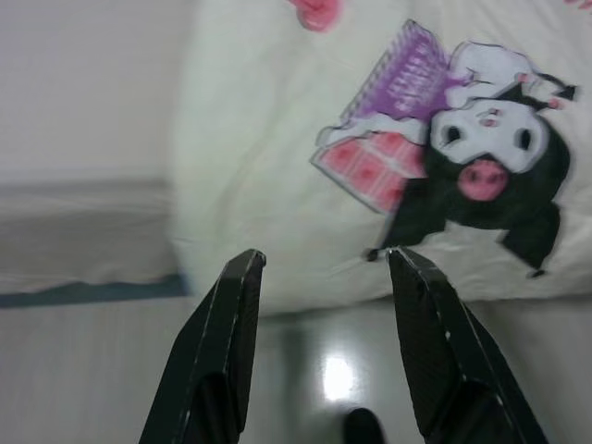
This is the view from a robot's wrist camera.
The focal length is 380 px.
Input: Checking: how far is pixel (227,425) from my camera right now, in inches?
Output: ~2.9in
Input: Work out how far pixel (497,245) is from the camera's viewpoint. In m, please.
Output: ~0.363m
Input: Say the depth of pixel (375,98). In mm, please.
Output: ~346mm
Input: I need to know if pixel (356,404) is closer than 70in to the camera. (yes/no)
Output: Yes
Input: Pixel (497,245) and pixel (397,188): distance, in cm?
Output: ~12.2cm
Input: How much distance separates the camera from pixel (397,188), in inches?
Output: ~13.2in
